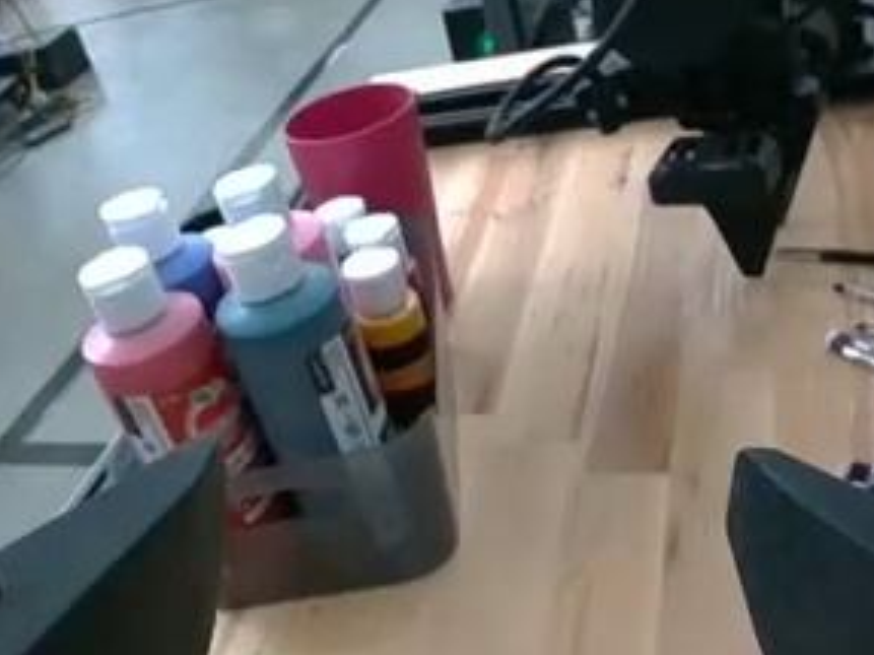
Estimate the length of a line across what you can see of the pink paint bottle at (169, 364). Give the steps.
Physical span ~ 4.8 cm
Endpoints: (103, 393), (221, 343)
Apparent span = sqrt((221 - 103)**2 + (393 - 343)**2) = 128 px
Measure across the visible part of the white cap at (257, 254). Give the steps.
Physical span ~ 3.1 cm
Endpoints: (244, 220), (274, 297)
Apparent span = sqrt((274 - 244)**2 + (297 - 220)**2) = 83 px
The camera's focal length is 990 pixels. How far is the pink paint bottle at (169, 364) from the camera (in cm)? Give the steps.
Distance from the camera = focal length * physical span / apparent span = 990 * 4.8 / 128 = 37.1 cm
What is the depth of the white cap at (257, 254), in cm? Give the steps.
Distance from the camera = focal length * physical span / apparent span = 990 * 3.1 / 83 = 37.0 cm
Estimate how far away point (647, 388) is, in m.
0.489
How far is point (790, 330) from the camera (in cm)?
49.7
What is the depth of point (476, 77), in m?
0.870
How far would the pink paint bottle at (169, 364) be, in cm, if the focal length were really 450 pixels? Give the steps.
Distance from the camera = focal length * physical span / apparent span = 450 * 4.8 / 128 = 16.9 cm
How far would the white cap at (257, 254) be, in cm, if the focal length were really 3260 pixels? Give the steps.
Distance from the camera = focal length * physical span / apparent span = 3260 * 3.1 / 83 = 121.8 cm
